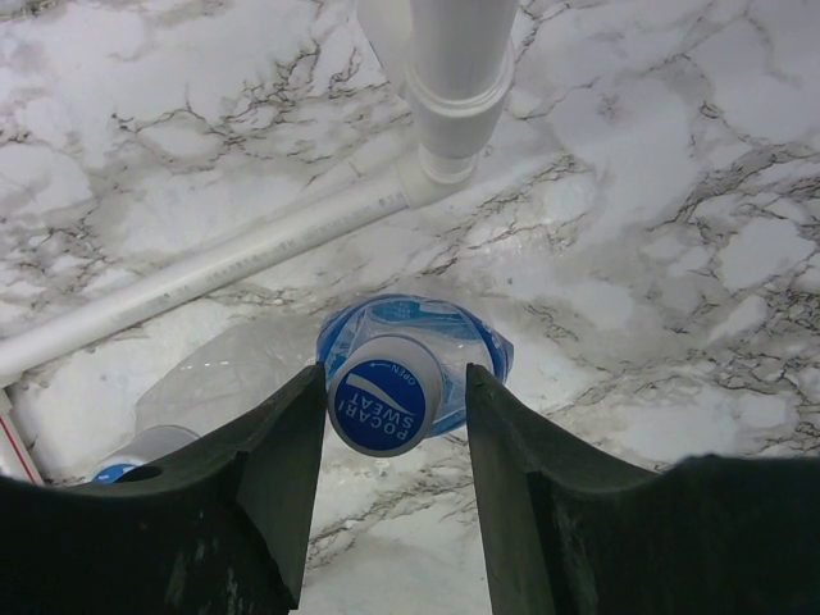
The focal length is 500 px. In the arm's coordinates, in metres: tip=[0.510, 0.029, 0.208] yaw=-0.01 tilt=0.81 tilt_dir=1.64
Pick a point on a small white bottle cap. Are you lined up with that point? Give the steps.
Small white bottle cap: pixel (386, 391)
Spot straight below the gripper: (394, 376)
Offset right in the picture ≈ 0.001 m
Offset up in the picture ≈ 0.000 m
Picture right, in the arm's axes = (cos(yaw), sin(yaw)) = (cos(-0.01), sin(-0.01)) = (1.000, -0.010)
Picture up, in the arm's axes = (-sin(yaw), cos(yaw)) = (0.010, 1.000)
Move = offset right × picture right + offset up × picture up = 0.001 × (1.000, -0.010) + 0.000 × (0.010, 1.000) = (0.001, 0.000) m
Goal = tip + move = (0.510, 0.029) + (0.001, 0.000) = (0.511, 0.029) m
Distance to move = √(0.001² + 0.000²) = 0.001 m
Lined up (within 0.02 m)? 0.001 < 0.02, so yes
